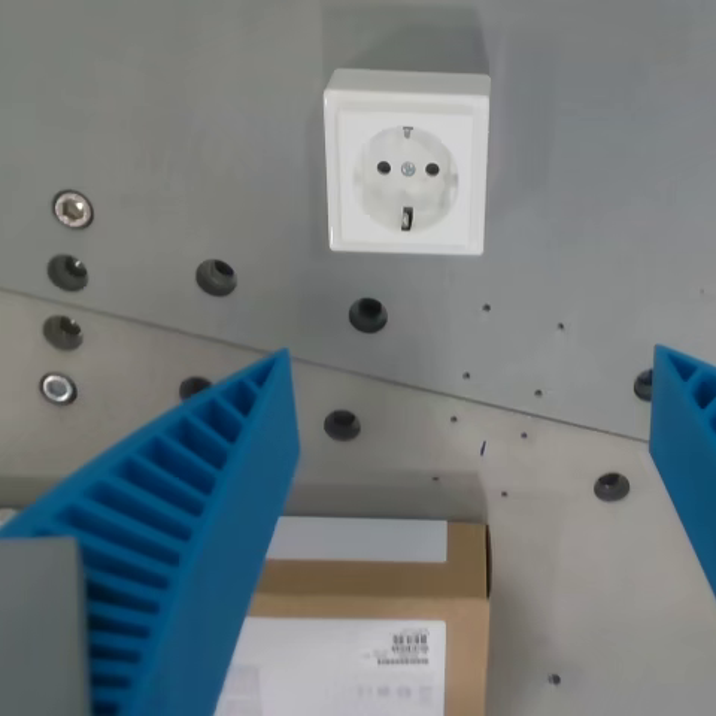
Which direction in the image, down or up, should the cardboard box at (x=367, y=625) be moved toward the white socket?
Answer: up
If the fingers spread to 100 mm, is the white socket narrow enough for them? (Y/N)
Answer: Y
